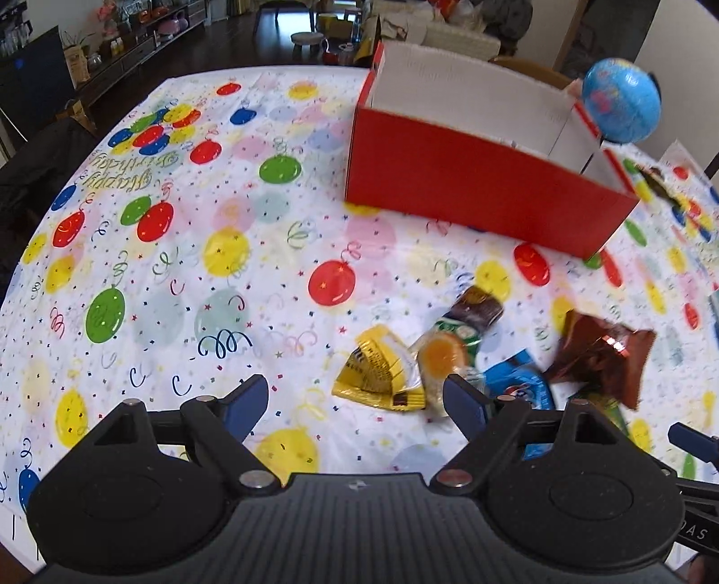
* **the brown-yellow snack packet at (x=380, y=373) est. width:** 5.0 centimeters
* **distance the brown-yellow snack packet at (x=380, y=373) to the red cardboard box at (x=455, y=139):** 18.1 centimeters
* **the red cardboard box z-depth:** 22.9 centimeters
